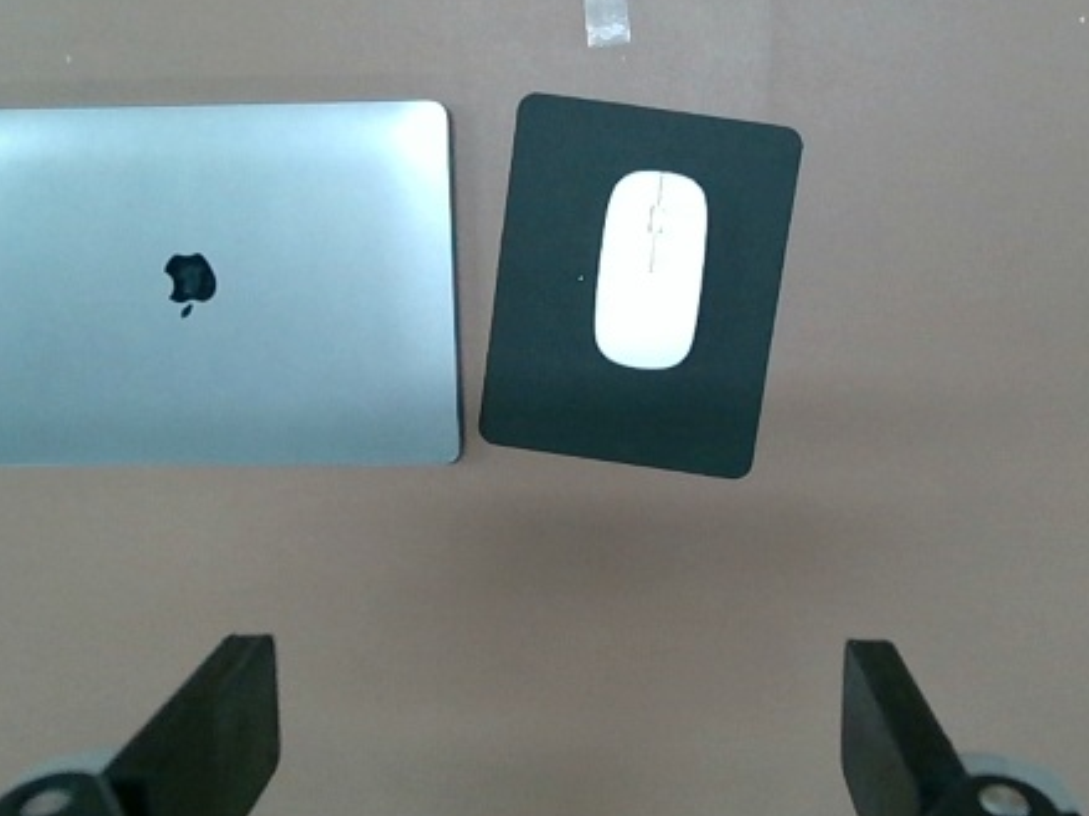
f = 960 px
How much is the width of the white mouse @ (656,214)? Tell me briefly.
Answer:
About 5.8 cm, judging by the image.
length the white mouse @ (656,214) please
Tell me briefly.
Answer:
I'd put the white mouse @ (656,214) at 11.4 cm.
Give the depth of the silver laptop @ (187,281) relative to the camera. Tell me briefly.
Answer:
About 55.6 cm.
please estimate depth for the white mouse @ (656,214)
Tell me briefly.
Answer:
It's 54.9 cm away.
